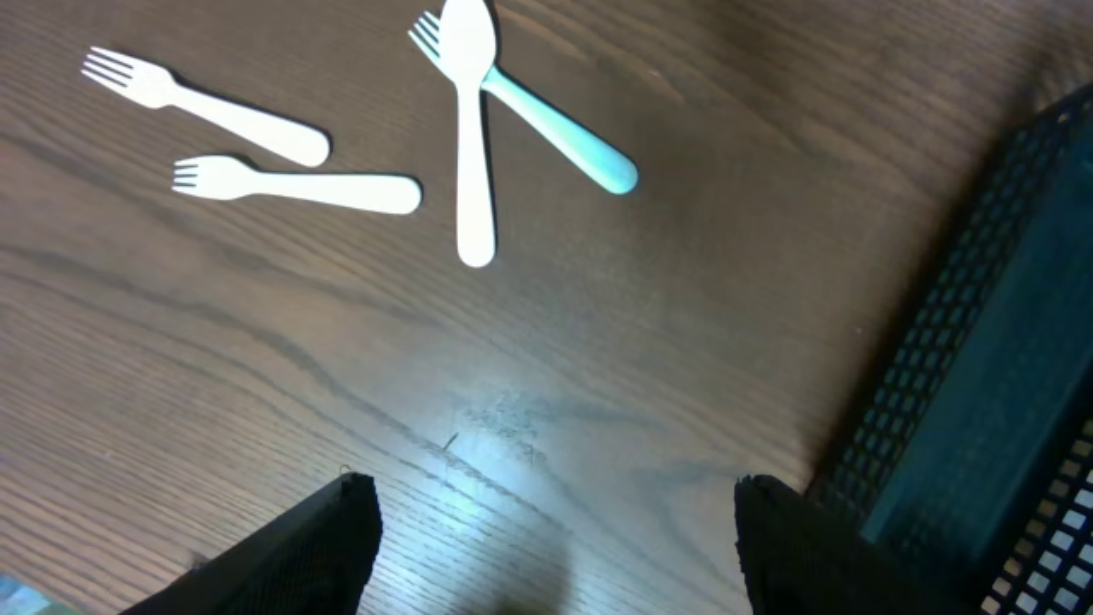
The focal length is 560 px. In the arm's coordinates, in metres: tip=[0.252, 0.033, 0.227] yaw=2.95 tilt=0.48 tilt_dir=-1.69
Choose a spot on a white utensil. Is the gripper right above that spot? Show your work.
White utensil: at (123, 74)
Going straight down, the gripper lands at: (564, 372)
Offset right in the image ≈ -0.281 m
Offset up in the image ≈ 0.185 m
Image right, in the arm's axes = (cos(yaw), sin(yaw)) = (cos(2.95), sin(2.95)) = (-0.982, 0.190)
Image up, in the arm's axes = (-sin(yaw), cos(yaw)) = (-0.190, -0.982)
Move = offset right × image right + offset up × image up = -0.281 × (-0.982, 0.190) + 0.185 × (-0.190, -0.982) = (0.241, -0.235) m
Target = tip + move = (0.252, 0.033) + (0.241, -0.235) = (0.493, -0.202) m
Length of the move = √(0.241² + (-0.235)²) = 0.337 m
Lined up (within 0.02 m)? 0.337 ≥ 0.02, so no
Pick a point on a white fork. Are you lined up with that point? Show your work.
White fork: at (217, 178)
Going straight down, the gripper lands at: (564, 372)
Offset right in the image ≈ -0.217 m
Offset up in the image ≈ 0.118 m
Image right, in the arm's axes = (cos(yaw), sin(yaw)) = (cos(2.95), sin(2.95)) = (-0.982, 0.190)
Image up, in the arm's axes = (-sin(yaw), cos(yaw)) = (-0.190, -0.982)
Move = offset right × image right + offset up × image up = -0.217 × (-0.982, 0.190) + 0.118 × (-0.190, -0.982) = (0.191, -0.157) m
Target = tip + move = (0.252, 0.033) + (0.191, -0.157) = (0.443, -0.124) m
Length of the move = √(0.191² + (-0.157)²) = 0.247 m
Lined up (within 0.02 m)? 0.247 ≥ 0.02, so no
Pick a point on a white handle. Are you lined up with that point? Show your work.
White handle: at (282, 135)
Going straight down, the gripper lands at: (564, 372)
Offset right in the image ≈ -0.176 m
Offset up in the image ≈ 0.144 m
Image right, in the arm's axes = (cos(yaw), sin(yaw)) = (cos(2.95), sin(2.95)) = (-0.982, 0.190)
Image up, in the arm's axes = (-sin(yaw), cos(yaw)) = (-0.190, -0.982)
Move = offset right × image right + offset up × image up = -0.176 × (-0.982, 0.190) + 0.144 × (-0.190, -0.982) = (0.145, -0.175) m
Target = tip + move = (0.252, 0.033) + (0.145, -0.175) = (0.397, -0.142) m
Length of the move = √(0.145² + (-0.175)²) = 0.227 m
Lined up (within 0.02 m)? 0.227 ≥ 0.02, so no
